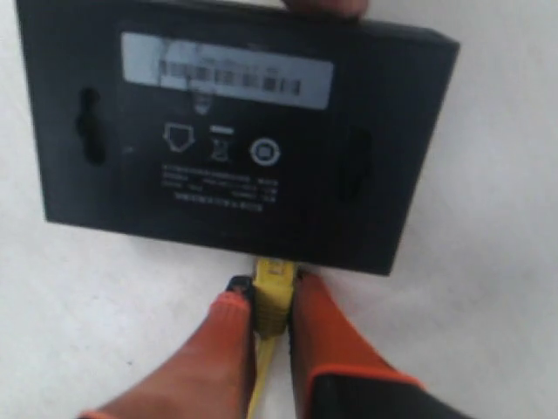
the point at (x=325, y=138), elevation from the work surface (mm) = 30
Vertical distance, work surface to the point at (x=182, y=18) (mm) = 34
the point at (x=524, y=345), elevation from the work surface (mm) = 0
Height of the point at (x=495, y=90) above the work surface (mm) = 0
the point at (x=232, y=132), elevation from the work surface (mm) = 30
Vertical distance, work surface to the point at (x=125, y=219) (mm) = 26
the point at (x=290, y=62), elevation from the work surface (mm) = 33
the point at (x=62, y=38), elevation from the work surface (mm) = 33
